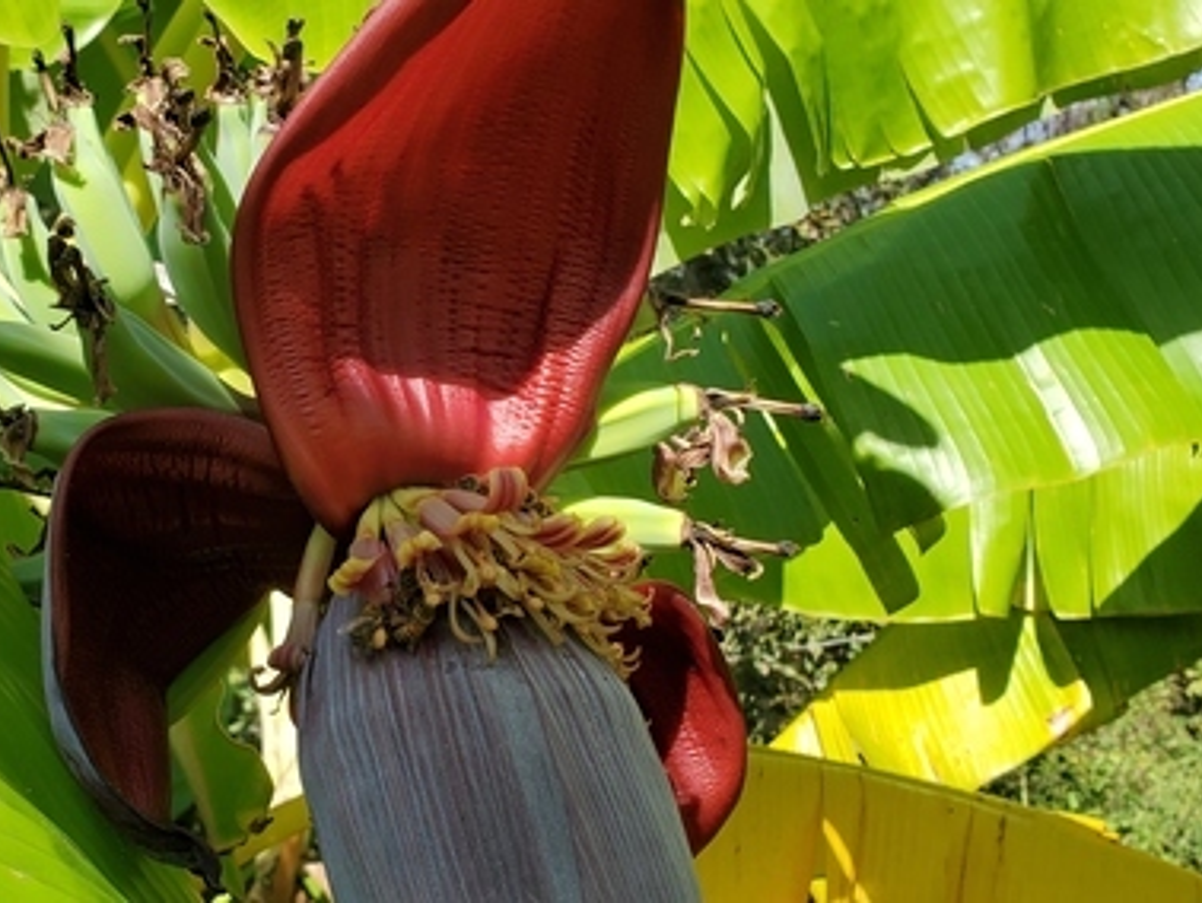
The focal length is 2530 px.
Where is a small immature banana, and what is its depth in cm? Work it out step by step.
Location: (106, 220)
Edge pixels: (68, 112), (163, 332)
Apparent span = √((163 - 68)² + (332 - 112)²) = 240 px
Real span ≈ 9.3 cm
Depth = focal length × real span / apparent span = 2530 × 9.3 / 240 = 98.0 cm
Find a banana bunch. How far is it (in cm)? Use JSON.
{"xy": [90, 262], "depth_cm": 98.4}
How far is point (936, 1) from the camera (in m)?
1.243
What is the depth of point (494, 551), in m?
0.869
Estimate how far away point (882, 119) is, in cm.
124.0
